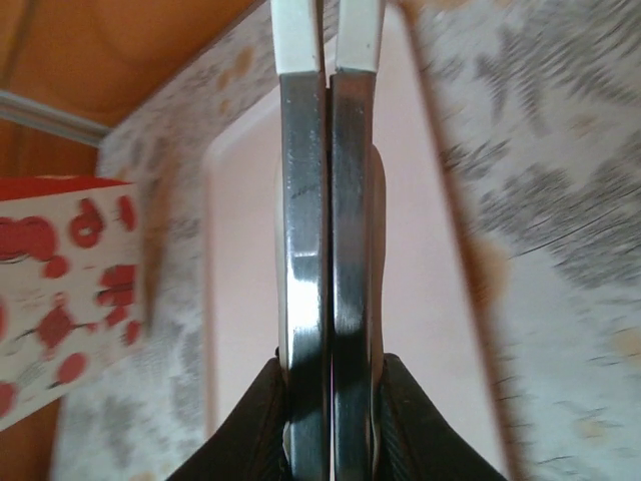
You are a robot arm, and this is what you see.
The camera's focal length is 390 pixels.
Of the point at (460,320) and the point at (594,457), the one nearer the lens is the point at (594,457).
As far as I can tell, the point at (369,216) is 7.8 centimeters from the camera.
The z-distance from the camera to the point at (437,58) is 25.6 centimeters.
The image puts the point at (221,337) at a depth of 37.7 centimeters.
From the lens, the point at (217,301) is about 39.2 centimeters away.
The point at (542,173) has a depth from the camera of 20.1 centimeters.
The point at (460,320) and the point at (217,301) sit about 25.3 centimeters from each other.
